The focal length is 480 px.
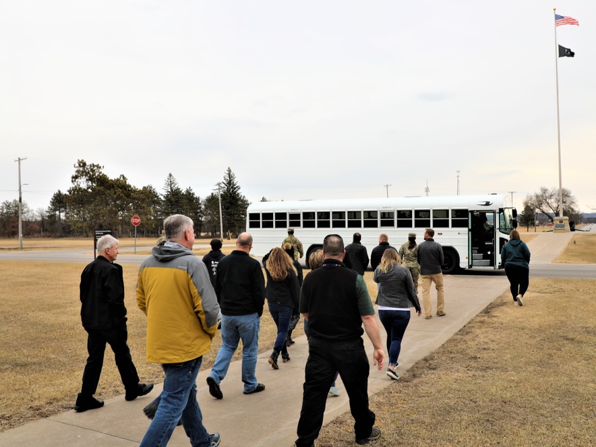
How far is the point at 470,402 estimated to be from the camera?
201 inches

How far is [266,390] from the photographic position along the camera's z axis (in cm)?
568

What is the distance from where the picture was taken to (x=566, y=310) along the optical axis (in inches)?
409

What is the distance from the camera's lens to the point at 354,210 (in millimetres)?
20892

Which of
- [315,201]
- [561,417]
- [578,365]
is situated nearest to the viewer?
[561,417]

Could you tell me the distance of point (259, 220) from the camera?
23229 mm

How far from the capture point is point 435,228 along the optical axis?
62.2 feet

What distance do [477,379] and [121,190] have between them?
65.0 meters

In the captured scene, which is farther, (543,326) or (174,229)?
(543,326)

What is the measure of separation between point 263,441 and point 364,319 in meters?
1.42

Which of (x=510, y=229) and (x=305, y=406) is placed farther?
(x=510, y=229)

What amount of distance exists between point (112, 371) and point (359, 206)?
15.5 m

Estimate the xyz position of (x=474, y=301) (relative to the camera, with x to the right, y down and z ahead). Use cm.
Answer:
(446, 198, 1205)

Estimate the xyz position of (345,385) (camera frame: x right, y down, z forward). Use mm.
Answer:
(402, 1372, 4047)

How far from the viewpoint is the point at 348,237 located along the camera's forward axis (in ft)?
68.0

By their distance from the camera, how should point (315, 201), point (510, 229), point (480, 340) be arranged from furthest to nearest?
point (315, 201) → point (510, 229) → point (480, 340)

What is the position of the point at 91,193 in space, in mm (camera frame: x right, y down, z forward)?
(-27170, -3893, 63740)

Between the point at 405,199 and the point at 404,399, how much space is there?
50.6 ft

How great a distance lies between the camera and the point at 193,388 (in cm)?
394

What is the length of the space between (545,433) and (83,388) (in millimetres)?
4525

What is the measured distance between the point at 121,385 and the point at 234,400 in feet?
5.18

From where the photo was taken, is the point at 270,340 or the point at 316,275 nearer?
the point at 316,275

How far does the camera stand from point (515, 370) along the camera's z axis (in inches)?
245
